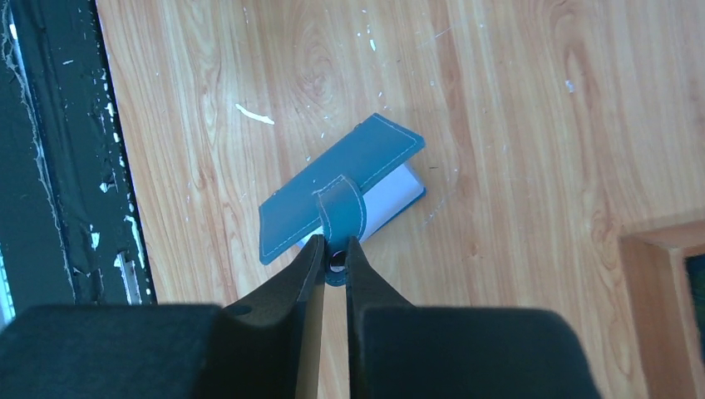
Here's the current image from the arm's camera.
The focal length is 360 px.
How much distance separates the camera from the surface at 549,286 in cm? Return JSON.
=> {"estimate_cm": 27.7}
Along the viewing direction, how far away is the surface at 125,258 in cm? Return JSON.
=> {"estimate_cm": 29.4}
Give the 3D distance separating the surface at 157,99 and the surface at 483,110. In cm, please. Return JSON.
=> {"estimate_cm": 25.7}
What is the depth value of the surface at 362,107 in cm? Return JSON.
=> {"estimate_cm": 27.8}
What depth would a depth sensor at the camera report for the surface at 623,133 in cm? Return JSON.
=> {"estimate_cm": 26.8}
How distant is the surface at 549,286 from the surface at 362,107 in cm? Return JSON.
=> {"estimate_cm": 20.2}
